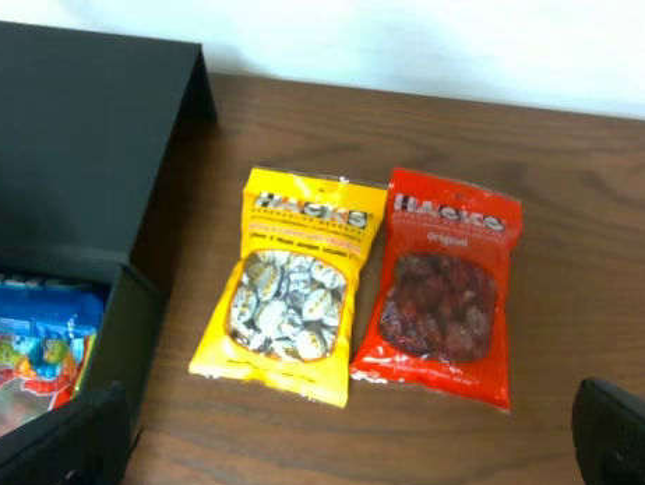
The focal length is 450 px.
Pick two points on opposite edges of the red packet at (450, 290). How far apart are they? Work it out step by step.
Real size ≈ 16.3 cm
Endpoints: (430, 386), (472, 185)
Apparent size = √((472 − 430)² + (386 − 185)²) = 205 px
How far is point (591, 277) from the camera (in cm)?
36.9
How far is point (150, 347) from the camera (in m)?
0.328
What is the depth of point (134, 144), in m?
0.306
